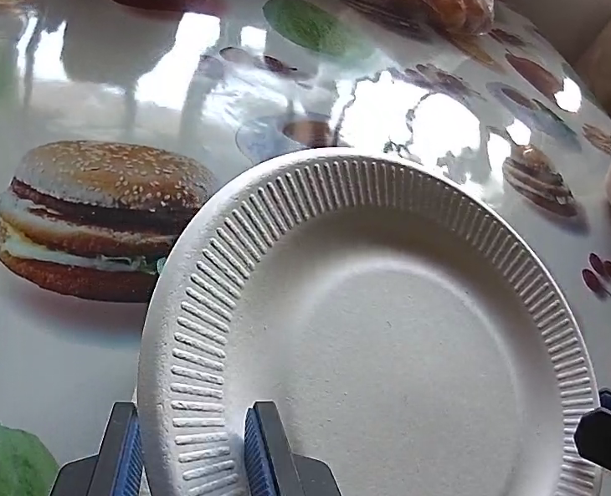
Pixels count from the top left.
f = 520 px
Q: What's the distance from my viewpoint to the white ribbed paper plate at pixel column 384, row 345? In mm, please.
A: Approximately 161 millimetres.
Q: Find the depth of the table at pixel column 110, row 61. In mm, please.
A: Approximately 252 millimetres.
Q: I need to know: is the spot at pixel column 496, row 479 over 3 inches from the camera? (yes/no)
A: Yes.
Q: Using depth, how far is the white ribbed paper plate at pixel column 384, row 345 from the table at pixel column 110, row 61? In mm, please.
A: Approximately 206 millimetres.
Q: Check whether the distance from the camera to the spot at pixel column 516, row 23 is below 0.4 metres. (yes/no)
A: No.
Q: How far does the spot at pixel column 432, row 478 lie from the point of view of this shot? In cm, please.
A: Approximately 14.4 centimetres.
